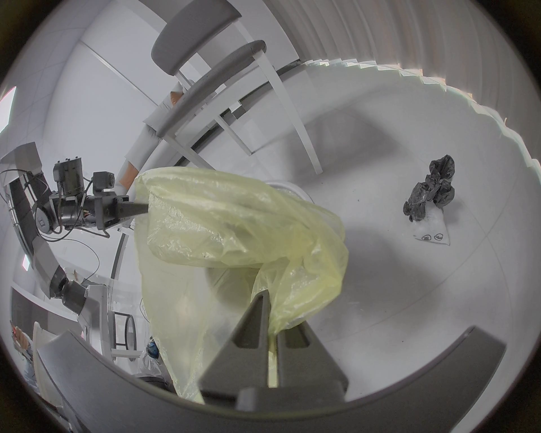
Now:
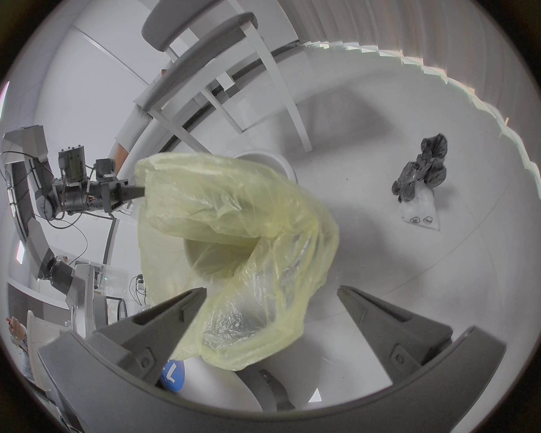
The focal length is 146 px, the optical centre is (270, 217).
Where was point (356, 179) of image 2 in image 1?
[367, 200]
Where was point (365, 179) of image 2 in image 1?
[375, 199]
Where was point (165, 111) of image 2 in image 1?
[178, 135]
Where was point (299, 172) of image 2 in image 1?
[311, 194]
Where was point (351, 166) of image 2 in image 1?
[361, 187]
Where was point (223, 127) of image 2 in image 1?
[231, 148]
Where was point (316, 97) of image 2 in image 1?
[322, 118]
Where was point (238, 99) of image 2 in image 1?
[245, 120]
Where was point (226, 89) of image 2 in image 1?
[233, 110]
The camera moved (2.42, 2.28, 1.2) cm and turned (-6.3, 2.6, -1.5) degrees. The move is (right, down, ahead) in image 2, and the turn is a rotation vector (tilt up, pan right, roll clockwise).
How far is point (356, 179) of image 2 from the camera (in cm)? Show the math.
In image 1: (367, 200)
Lens distortion: too large to triangulate
Estimated depth ≈ 37.6 cm
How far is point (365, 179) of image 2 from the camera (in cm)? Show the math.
In image 1: (375, 199)
Lens distortion: too large to triangulate
Estimated depth ≈ 36.2 cm
